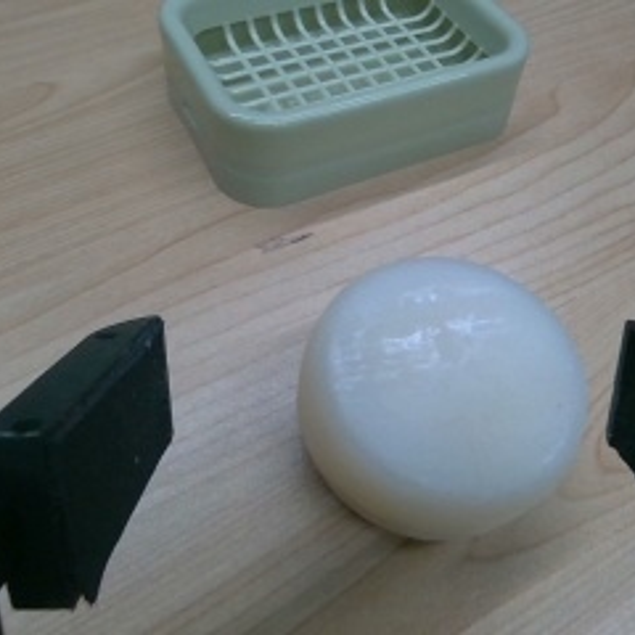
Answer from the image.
### Width of the white soap bar please. Measure in mm. Just the number.
64

### At what distance from the camera does the white soap bar appear in mm? Just the number.
121

